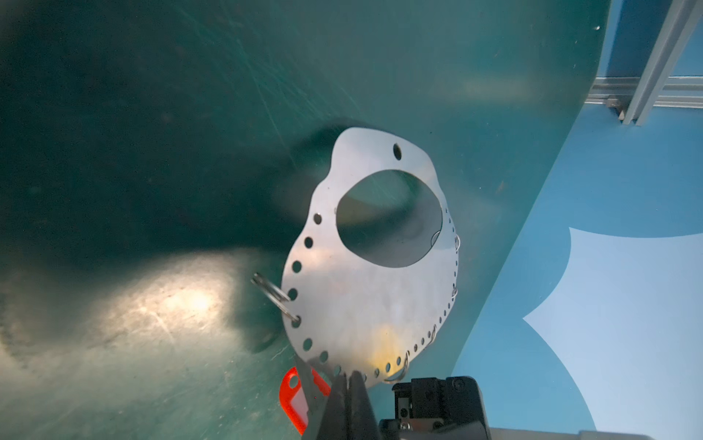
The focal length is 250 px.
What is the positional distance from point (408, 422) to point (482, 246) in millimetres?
264

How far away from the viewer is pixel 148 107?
0.220 ft

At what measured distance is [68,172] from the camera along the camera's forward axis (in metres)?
0.062

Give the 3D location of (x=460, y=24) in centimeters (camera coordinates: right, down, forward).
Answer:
(6.6, -11.9, 14.2)

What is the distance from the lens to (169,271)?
8.6 cm

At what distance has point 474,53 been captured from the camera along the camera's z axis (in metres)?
0.163

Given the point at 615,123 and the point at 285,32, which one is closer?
the point at 285,32

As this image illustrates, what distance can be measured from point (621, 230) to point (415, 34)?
0.614 m

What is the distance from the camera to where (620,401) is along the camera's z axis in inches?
18.27

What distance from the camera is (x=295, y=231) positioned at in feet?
0.384

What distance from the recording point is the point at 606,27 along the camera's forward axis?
363 mm

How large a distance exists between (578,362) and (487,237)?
37.9 centimetres

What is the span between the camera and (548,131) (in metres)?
0.373

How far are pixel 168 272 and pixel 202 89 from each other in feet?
0.188

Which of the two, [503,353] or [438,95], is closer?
[438,95]

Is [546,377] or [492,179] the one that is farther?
[546,377]

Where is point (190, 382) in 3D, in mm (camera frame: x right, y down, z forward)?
(-69, 57, 109)

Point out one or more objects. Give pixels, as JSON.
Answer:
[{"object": "keyring", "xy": [364, 304]}, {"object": "red tag", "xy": [292, 397]}]
